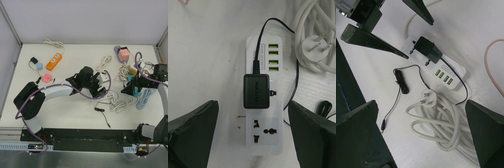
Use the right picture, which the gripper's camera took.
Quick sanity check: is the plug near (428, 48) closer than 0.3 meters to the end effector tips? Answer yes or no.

yes

